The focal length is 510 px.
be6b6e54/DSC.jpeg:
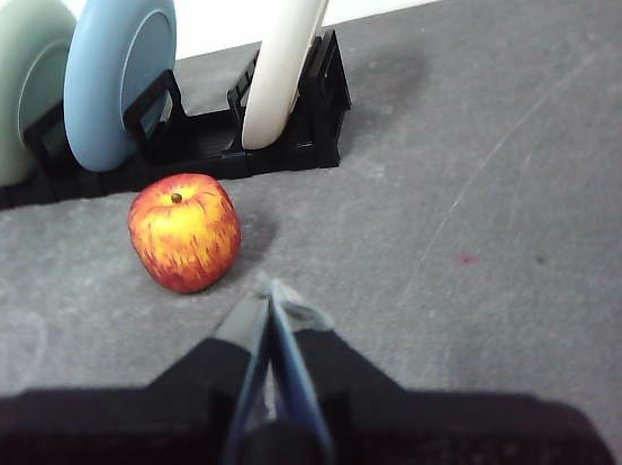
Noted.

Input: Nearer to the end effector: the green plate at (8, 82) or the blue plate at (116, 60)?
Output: The blue plate.
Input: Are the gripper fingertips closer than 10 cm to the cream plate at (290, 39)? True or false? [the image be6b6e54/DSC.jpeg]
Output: False.
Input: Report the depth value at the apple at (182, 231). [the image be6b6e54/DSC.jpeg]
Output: 30.5 cm.
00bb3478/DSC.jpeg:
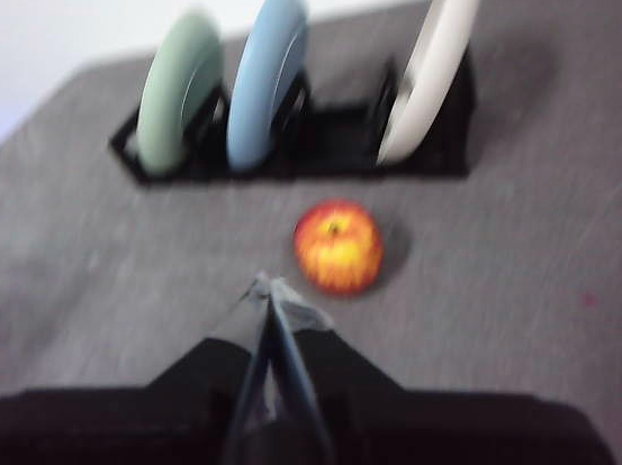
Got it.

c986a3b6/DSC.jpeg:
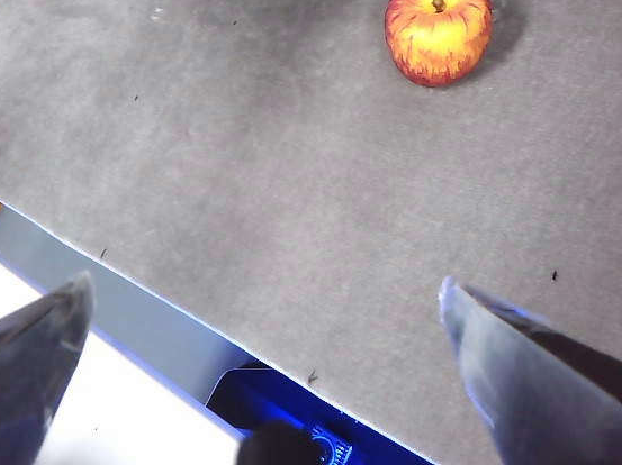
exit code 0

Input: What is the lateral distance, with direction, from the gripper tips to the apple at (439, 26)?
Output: 10.7 cm to the right.
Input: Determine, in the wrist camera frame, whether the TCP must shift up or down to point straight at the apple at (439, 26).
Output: Up.
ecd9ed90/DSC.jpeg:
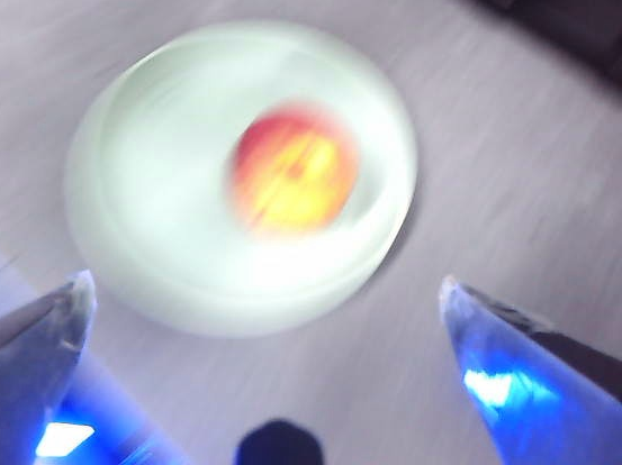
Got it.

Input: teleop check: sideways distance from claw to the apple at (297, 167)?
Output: 1.4 cm to the right.
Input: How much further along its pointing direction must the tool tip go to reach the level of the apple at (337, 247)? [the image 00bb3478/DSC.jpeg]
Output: 22.3 cm.
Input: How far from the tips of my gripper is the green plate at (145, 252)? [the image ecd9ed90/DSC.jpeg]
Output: 19.7 cm.
